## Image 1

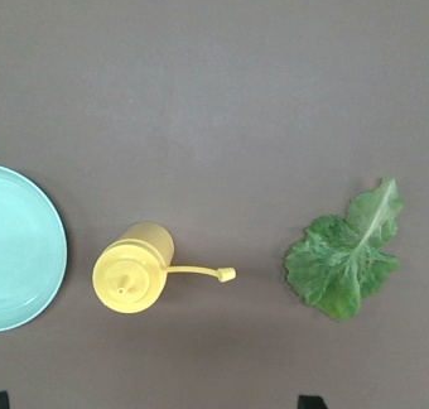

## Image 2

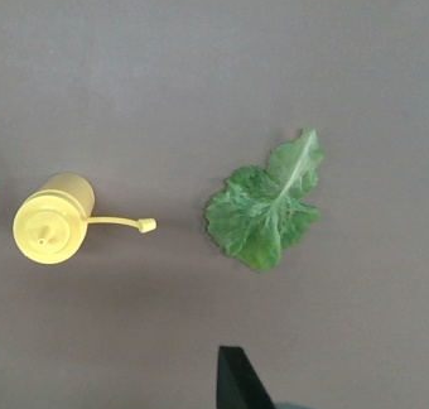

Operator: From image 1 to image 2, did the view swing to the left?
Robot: No
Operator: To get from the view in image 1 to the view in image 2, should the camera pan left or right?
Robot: Right
